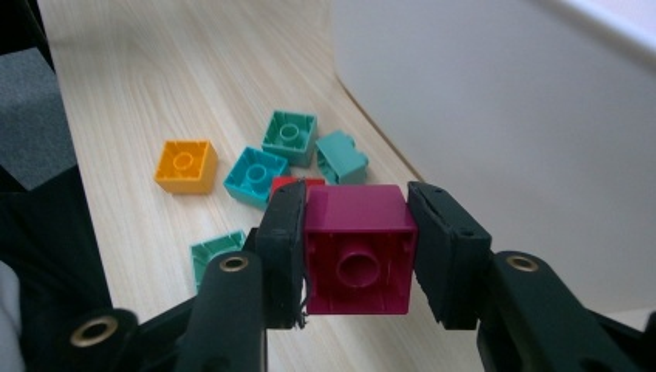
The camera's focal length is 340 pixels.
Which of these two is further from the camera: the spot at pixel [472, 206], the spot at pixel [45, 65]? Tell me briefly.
It's the spot at pixel [45, 65].

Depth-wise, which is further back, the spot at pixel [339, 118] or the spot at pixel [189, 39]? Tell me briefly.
The more distant is the spot at pixel [189, 39].

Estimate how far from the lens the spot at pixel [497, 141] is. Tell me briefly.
Approximately 13.9 cm.

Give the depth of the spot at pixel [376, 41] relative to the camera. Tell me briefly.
Around 18.4 cm.

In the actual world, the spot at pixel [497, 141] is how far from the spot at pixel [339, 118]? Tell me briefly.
Roughly 14.1 cm.

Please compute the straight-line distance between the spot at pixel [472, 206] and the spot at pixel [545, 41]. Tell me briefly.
About 10.2 cm apart.

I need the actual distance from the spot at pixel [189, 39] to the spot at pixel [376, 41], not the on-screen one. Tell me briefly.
I get 21.5 cm.

